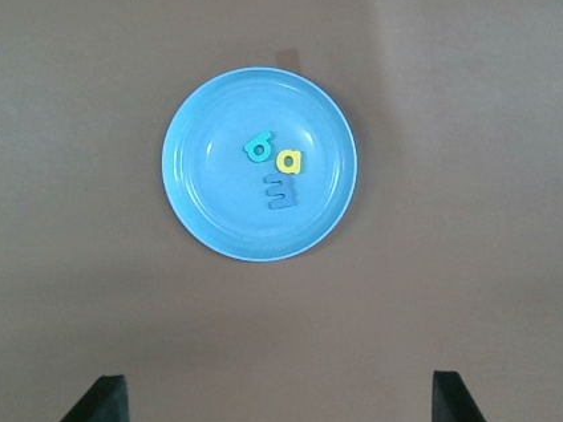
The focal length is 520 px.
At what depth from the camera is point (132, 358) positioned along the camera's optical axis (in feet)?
1.889

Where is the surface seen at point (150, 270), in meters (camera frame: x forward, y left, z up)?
(0.565, 0.139, -0.063)

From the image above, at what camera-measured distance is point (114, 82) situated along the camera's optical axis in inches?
21.56

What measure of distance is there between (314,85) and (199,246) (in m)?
0.208

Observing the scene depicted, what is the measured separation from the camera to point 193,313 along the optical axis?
1.862 feet

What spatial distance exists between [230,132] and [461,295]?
0.304 metres

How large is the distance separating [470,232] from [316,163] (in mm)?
182

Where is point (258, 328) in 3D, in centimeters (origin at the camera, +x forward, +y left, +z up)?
(56.5, 2.4, -12.7)

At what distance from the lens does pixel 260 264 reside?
55.8 centimetres

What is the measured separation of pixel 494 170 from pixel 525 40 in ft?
0.464

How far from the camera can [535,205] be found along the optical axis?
1.760 feet

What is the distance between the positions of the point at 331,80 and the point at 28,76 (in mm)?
319

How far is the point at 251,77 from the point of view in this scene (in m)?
0.525

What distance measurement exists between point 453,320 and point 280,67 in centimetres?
33.0

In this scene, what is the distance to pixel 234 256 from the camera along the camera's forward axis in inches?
21.11

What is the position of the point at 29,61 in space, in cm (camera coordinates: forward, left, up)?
(55.0, 26.4, 15.8)

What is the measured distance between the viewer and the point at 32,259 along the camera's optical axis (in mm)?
571

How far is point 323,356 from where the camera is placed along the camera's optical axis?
0.565 meters
